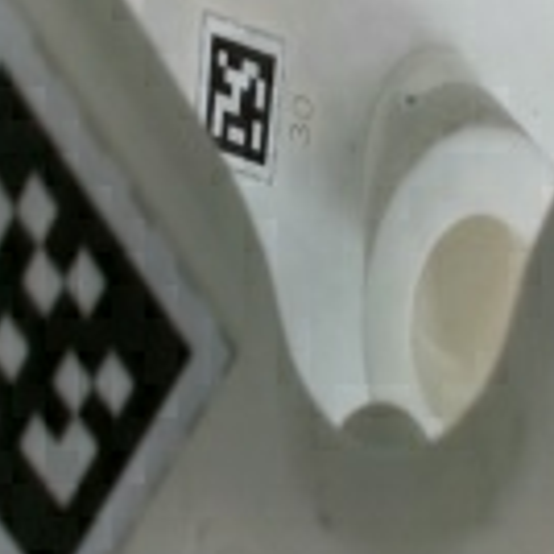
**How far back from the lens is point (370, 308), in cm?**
Depth: 12.1 centimetres.

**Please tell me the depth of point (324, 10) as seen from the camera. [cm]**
That's 20.7 centimetres.

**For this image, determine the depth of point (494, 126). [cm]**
11.6 centimetres from the camera.

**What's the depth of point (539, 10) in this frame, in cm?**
Roughly 19.9 centimetres from the viewpoint.

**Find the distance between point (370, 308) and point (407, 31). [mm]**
It comes to 99 millimetres.

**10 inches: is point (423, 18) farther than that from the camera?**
no

